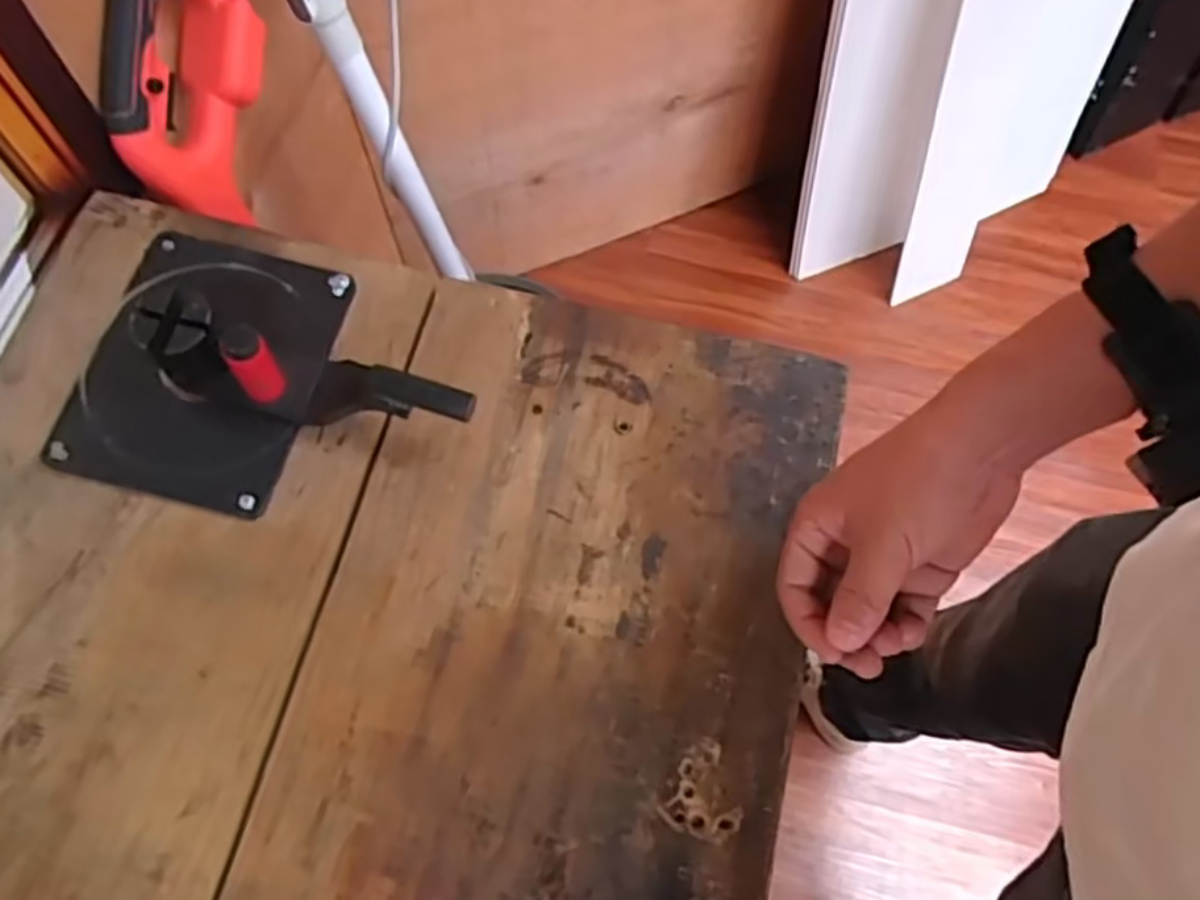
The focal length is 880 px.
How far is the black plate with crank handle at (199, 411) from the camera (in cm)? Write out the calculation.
Opposite edges: (108, 329), (469, 420)
Actual span ≈ 25.5 cm
Span in the image = √((469 − 108)² + (420 − 329)²) = 372 px
Depth = focal length × actual span / span in the image = 880 × 25.5 / 372 = 60.3 cm
